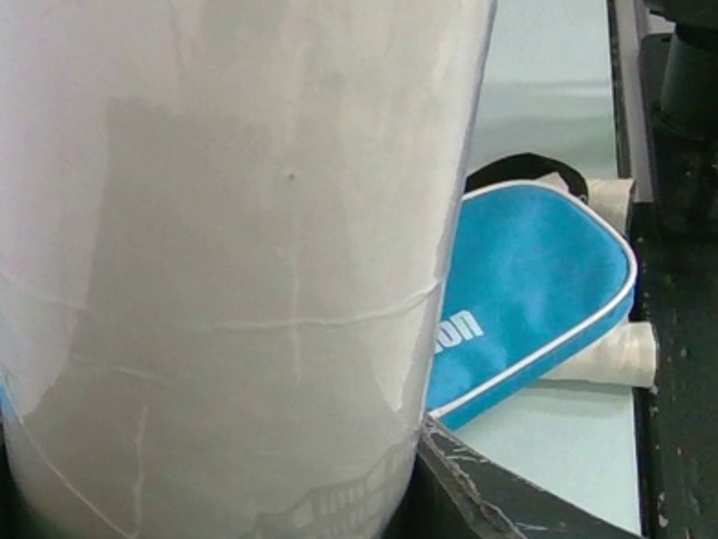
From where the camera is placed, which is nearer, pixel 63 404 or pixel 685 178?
pixel 63 404

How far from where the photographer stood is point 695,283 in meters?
0.429

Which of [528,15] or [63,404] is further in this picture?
[528,15]

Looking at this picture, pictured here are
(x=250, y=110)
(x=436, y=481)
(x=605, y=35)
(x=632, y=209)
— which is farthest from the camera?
(x=605, y=35)

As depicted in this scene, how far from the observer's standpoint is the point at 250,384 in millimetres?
81

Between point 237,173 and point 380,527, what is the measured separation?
2.16 inches

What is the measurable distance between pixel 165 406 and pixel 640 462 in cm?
32.5

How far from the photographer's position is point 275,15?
2.62 inches

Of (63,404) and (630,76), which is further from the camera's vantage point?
(630,76)

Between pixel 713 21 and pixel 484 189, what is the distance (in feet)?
0.432

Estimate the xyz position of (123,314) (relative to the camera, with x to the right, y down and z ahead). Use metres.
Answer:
(-0.024, 0.004, 0.076)

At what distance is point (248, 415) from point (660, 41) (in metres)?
0.561

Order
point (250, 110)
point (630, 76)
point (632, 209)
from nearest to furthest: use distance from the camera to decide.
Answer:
point (250, 110), point (632, 209), point (630, 76)

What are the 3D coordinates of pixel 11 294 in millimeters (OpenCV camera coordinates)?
(-38, 3, 82)

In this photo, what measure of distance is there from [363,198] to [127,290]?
25mm

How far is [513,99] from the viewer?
567mm

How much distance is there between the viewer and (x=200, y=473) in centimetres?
8.4

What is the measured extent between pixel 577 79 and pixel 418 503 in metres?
0.507

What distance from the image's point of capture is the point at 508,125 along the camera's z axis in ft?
1.794

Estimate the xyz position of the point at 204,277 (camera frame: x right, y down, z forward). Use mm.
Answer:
(-15, 1, 75)

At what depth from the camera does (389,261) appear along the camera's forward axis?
0.083 m

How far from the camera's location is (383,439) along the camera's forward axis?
95 mm

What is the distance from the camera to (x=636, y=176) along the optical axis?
49.2 centimetres
